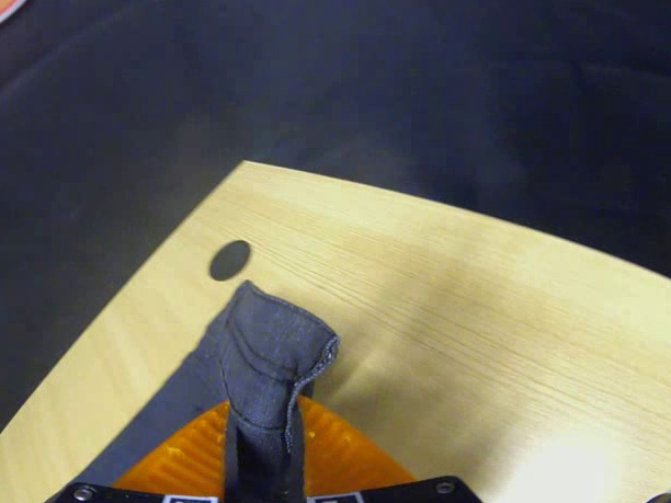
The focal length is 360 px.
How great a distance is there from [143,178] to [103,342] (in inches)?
10.24

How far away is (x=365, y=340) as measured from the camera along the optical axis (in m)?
0.250

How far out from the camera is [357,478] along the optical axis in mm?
80

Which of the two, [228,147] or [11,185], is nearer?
[11,185]

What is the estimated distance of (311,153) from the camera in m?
0.579

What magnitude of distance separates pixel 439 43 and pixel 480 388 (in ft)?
1.485

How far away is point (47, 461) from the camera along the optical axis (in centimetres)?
25.1

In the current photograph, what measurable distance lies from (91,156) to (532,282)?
0.472 meters

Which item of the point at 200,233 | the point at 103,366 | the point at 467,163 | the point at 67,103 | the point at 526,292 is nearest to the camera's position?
the point at 526,292

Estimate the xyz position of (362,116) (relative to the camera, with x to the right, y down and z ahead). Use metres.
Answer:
(0.053, -0.248, 0.537)

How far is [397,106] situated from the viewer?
0.508 meters

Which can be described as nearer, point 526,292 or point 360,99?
point 526,292

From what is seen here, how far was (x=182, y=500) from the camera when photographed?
2.24 inches

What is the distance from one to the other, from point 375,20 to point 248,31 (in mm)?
183

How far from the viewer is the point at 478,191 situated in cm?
57.9

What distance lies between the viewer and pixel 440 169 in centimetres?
57.6

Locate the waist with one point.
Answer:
(270, 349)

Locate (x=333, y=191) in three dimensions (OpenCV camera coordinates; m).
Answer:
(0.000, -0.076, 0.389)
